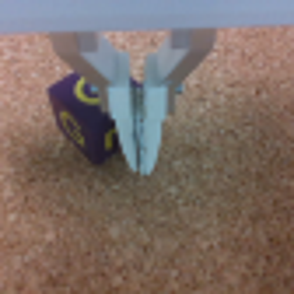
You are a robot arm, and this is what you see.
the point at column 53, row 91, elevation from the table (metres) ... 0.04
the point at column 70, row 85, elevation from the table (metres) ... 0.04
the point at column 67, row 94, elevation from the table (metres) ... 0.04
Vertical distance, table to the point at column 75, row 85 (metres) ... 0.04
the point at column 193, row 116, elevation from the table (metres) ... 0.00
